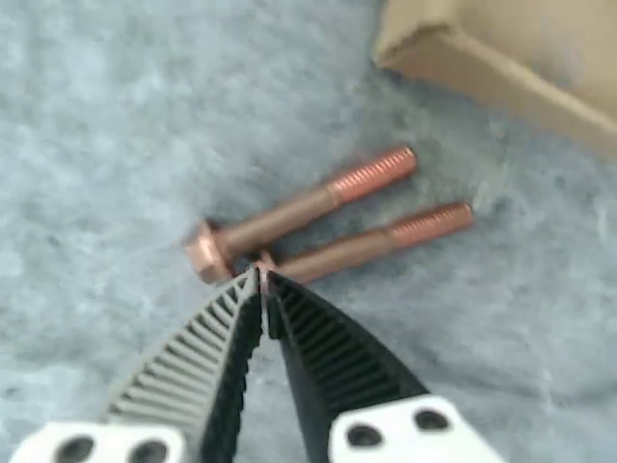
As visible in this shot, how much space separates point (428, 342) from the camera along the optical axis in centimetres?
14.7

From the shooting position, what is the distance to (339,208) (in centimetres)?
13.7

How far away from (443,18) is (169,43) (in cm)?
7.8

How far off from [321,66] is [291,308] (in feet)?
0.237

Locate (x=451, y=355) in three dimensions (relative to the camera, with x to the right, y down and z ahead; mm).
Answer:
(49, 41, 148)

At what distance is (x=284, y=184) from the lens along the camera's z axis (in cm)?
13.5

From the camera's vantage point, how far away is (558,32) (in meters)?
0.134

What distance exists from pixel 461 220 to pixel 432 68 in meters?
0.046

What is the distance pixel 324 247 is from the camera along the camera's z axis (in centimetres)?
13.3

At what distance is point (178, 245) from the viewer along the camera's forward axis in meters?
0.136

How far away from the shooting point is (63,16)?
0.404ft

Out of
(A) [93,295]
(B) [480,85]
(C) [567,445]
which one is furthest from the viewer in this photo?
(C) [567,445]

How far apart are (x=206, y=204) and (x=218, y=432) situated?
0.239 ft

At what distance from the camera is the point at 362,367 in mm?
89

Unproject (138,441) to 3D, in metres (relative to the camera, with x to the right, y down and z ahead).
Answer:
(-0.027, 0.033, 0.069)

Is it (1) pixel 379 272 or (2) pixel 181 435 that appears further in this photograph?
(1) pixel 379 272

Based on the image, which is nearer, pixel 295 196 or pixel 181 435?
pixel 181 435

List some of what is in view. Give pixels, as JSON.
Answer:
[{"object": "box", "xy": [502, 58]}]
